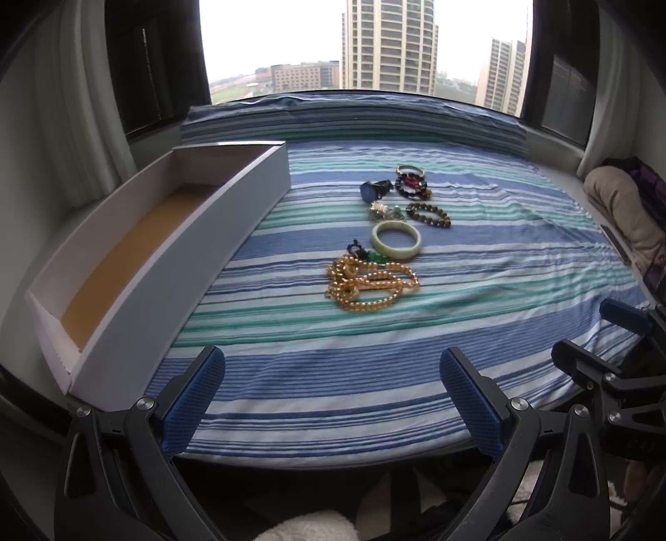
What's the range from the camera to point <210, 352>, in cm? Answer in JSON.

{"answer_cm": 9.9}

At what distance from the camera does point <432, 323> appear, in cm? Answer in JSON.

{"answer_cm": 28.3}

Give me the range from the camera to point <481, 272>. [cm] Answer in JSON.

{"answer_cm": 33.5}

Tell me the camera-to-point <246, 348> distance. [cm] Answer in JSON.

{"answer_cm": 26.8}

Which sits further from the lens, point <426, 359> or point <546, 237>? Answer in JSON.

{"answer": "point <546, 237>"}

